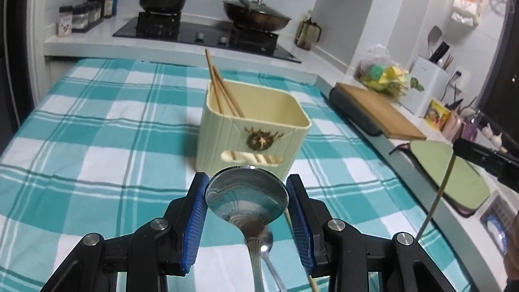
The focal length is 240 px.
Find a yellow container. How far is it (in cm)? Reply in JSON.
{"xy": [268, 140], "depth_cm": 33.5}
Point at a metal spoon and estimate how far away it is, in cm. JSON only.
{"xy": [266, 244], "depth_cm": 28.4}
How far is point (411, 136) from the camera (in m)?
0.56
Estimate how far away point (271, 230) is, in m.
0.31
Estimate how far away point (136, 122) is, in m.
0.44
